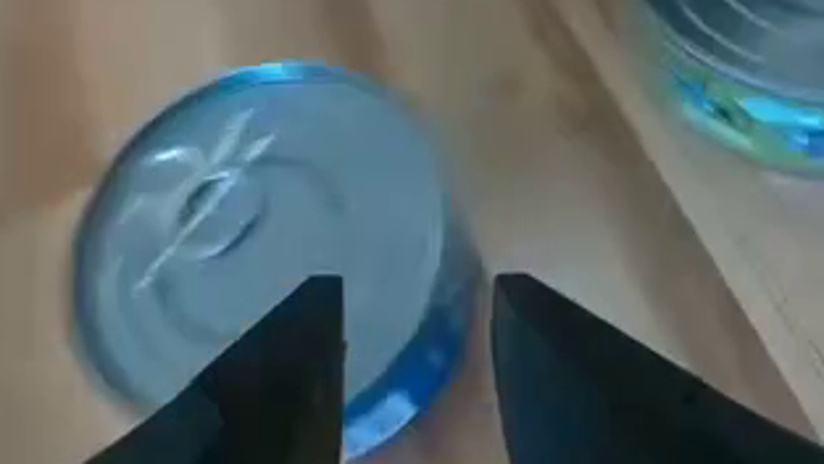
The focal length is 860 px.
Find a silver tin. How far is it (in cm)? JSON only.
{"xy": [267, 257], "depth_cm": 17.4}
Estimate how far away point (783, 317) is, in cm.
16.9
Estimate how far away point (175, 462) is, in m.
0.060
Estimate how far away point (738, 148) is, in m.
0.181
